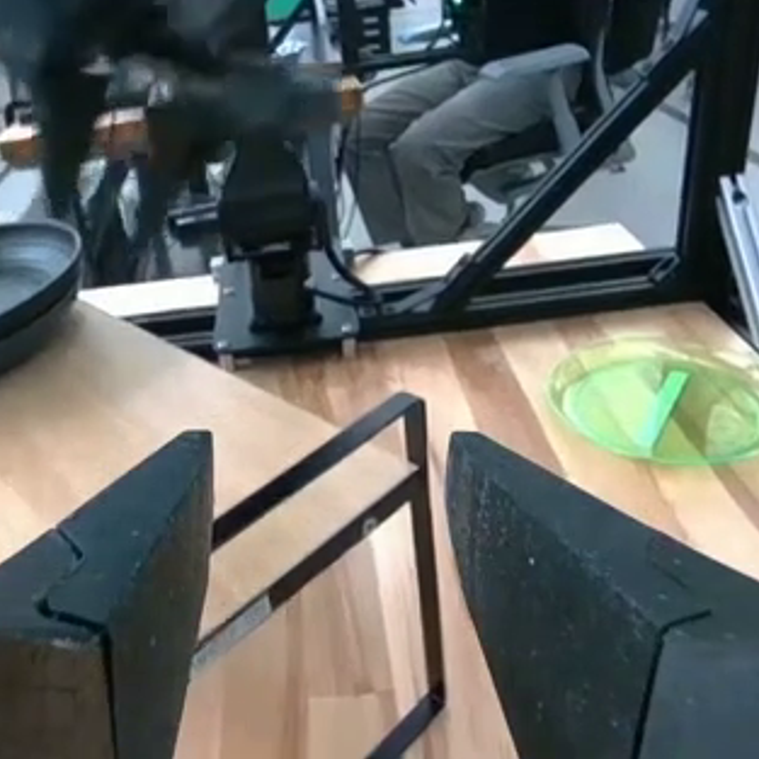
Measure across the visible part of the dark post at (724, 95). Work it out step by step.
Actual size ≈ 4.6 cm
Edges: (694, 91), (754, 99)
Apparent size = √((754 − 694)² + (99 − 91)²) = 61 px
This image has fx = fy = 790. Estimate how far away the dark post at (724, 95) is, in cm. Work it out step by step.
Depth = focal length × actual size / apparent size = 790 × 4.6 / 61 = 59.6 cm
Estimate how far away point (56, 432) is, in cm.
37.9
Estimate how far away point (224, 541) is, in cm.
27.1
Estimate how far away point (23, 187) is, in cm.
391.4
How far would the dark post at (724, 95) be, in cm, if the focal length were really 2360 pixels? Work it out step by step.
Depth = focal length × actual size / apparent size = 2360 × 4.6 / 61 = 178.0 cm
